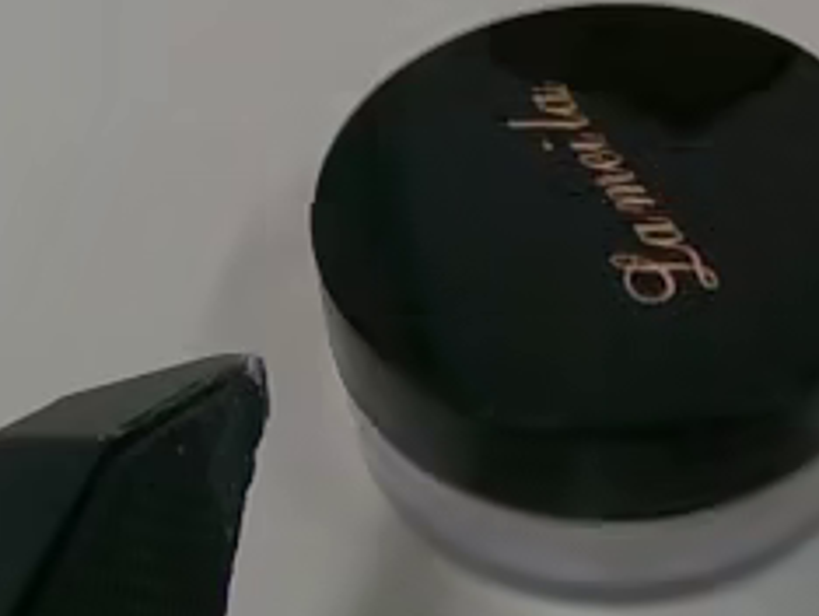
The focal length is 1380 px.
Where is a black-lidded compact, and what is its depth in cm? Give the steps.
Location: (614, 225)
Edge pixels: (614, 5), (614, 593)
Size in the image = 593 - 5 = 588 px
True size ≈ 5.5 cm
Distance from the camera = focal length · true size / size in the image = 1380 · 5.5 / 588 = 12.9 cm
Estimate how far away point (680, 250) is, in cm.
11.6
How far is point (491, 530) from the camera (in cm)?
11.5
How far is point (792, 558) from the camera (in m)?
0.126
